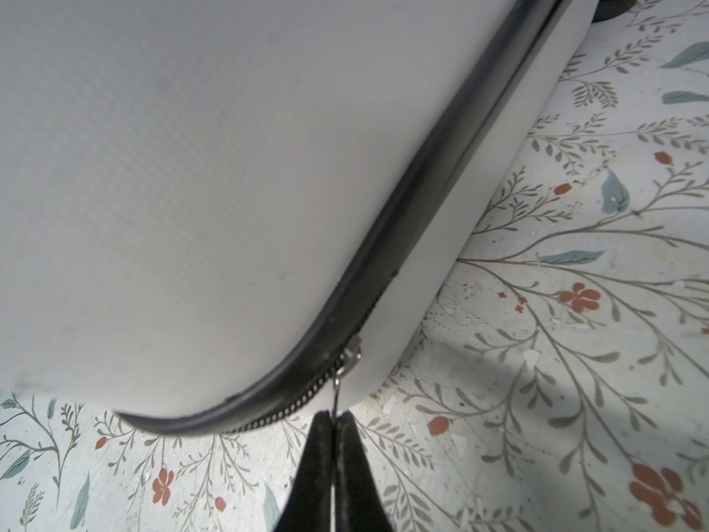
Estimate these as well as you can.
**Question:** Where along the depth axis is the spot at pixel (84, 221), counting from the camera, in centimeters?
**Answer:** Looks like 4.3 cm.

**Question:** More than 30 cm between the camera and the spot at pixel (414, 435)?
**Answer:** nope

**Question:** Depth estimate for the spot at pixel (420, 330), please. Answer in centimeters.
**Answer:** Somewhere near 17.9 cm.

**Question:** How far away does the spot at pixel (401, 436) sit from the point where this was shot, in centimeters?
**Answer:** I'd say 15.6 cm.

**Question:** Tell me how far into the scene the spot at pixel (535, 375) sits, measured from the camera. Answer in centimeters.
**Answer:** About 15.1 cm from the camera.

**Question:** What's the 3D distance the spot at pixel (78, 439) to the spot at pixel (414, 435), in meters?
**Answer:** That's roughly 0.266 m.

